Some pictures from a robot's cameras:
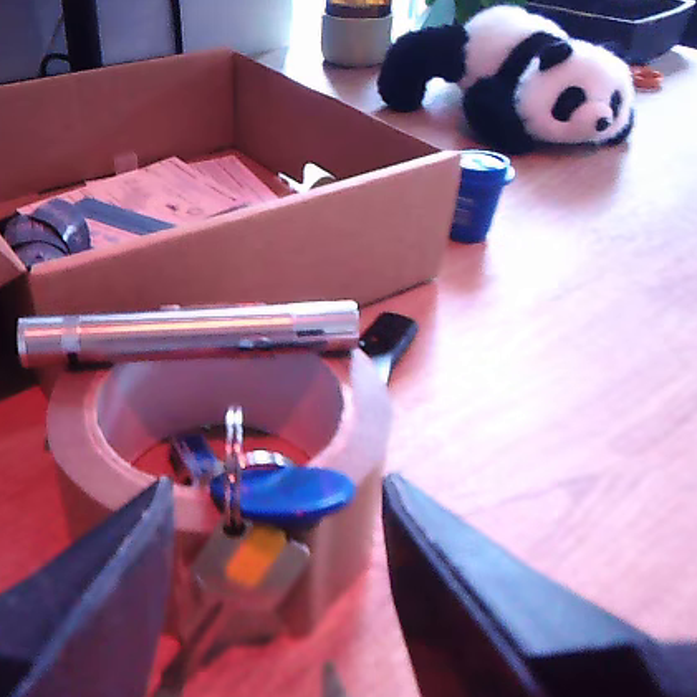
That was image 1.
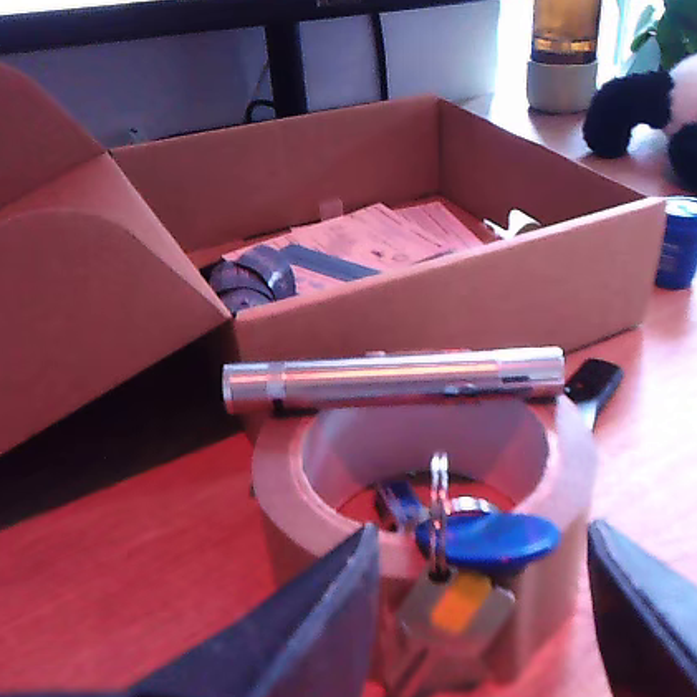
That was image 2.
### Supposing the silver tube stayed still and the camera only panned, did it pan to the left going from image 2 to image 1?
no

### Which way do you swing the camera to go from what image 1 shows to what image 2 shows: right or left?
left

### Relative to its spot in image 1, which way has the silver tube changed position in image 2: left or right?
right

